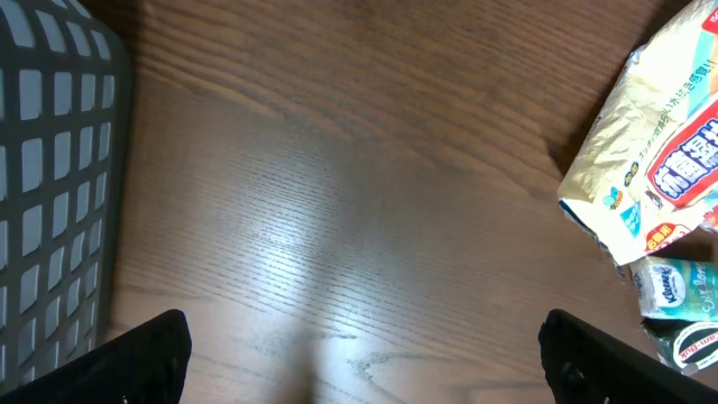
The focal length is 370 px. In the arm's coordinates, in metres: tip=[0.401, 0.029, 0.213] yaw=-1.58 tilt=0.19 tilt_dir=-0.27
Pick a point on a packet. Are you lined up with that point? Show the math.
Packet: at (677, 284)
Where the gripper would land: (347, 173)
Error right in the image ≈ 0.288 m
Error up in the image ≈ -0.091 m
Image right, in the arm's axes = (cos(yaw), sin(yaw)) = (cos(-1.58), sin(-1.58)) = (-0.009, -1.000)
Image up, in the arm's axes = (-sin(yaw), cos(yaw)) = (1.000, -0.009)
Move = error right × image right + error up × image up = 0.288 × (-0.009, -1.000) + (-0.091) × (1.000, -0.009) = (-0.094, -0.287) m
Target = tip + move = (0.401, 0.029) + (-0.094, -0.287) = (0.307, -0.258) m
Distance to move = √((-0.094)² + (-0.287)²) = 0.302 m
Lined up (within 0.02 m)? 0.302 ≥ 0.02, so no
